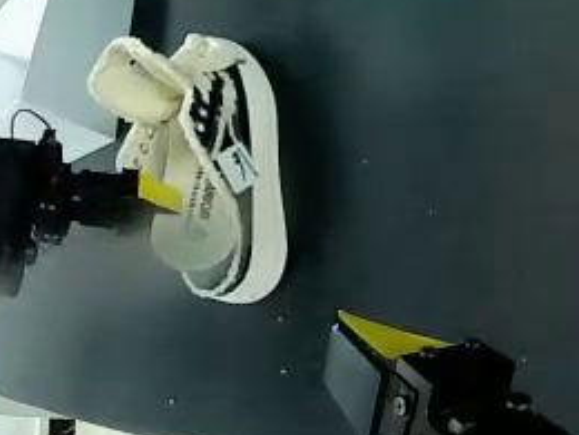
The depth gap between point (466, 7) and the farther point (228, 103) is 54 mm.
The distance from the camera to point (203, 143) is 336 mm.
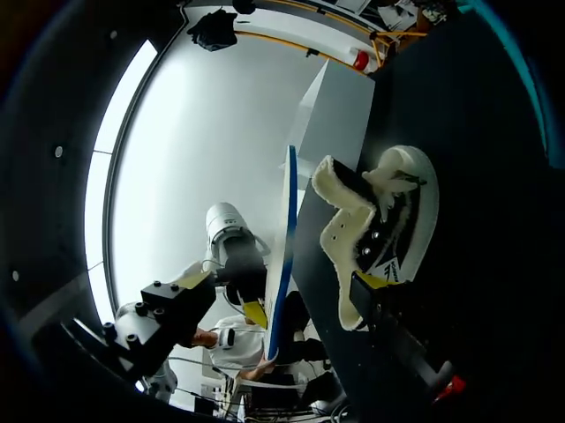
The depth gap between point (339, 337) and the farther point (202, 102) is 1131 mm.
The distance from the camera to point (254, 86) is 1447 mm.
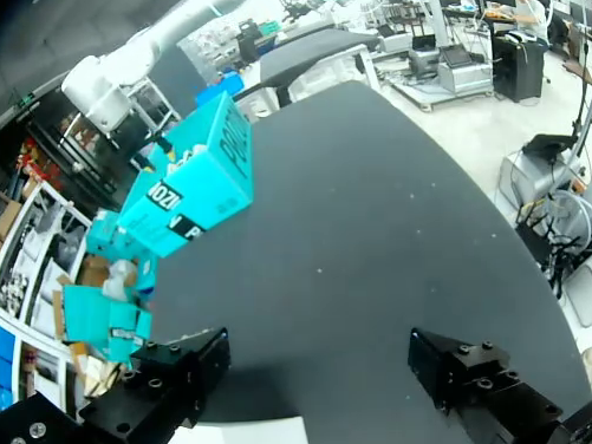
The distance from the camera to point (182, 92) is 1519 mm.
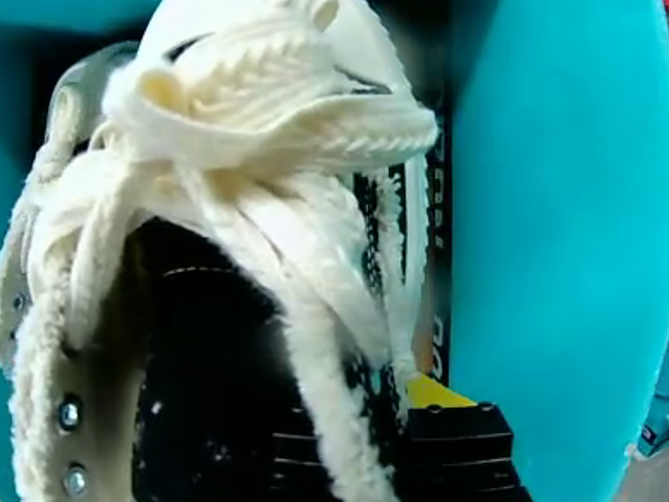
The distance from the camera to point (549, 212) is 97 mm.
